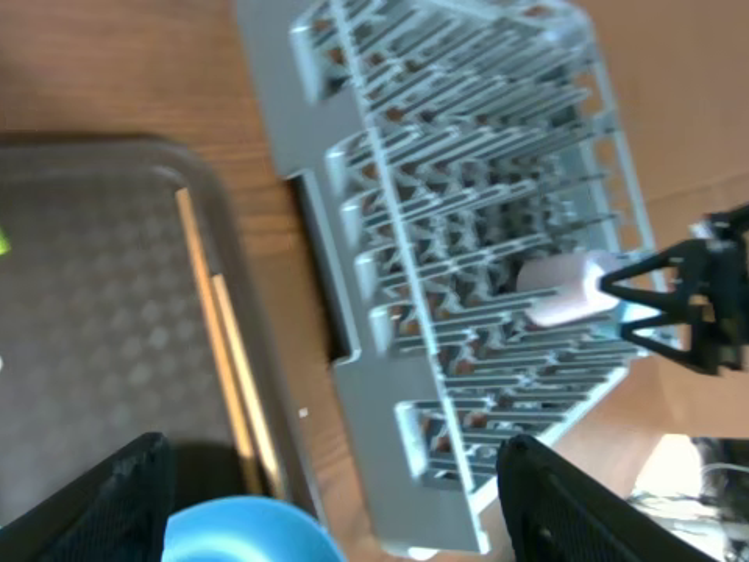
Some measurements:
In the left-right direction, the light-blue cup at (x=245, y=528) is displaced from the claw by 57 mm to the left.
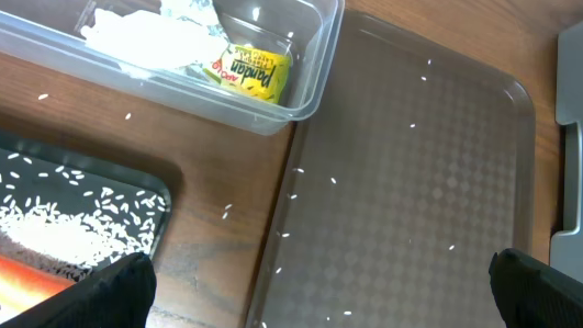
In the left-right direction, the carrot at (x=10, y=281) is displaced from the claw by 219 mm to the left.
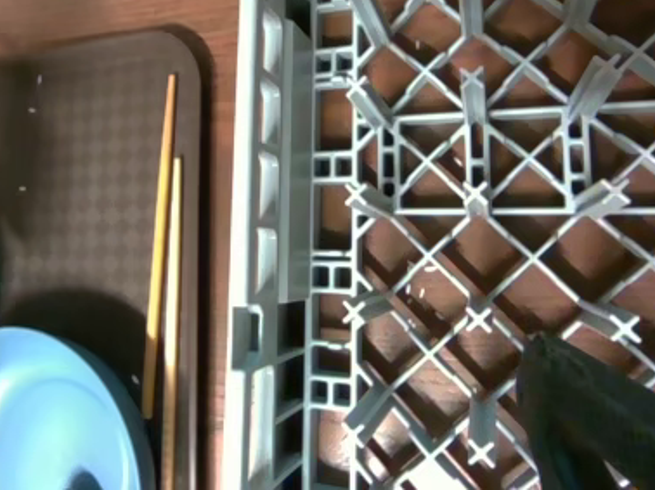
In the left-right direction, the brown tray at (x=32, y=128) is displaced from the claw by 188 mm to the left.
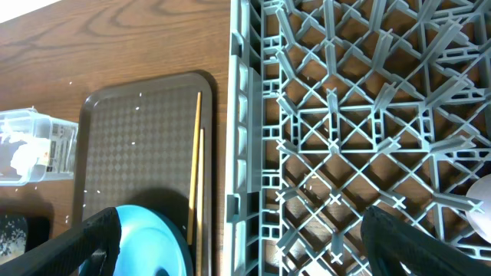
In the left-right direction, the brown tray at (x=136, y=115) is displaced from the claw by 197 mm to the left.
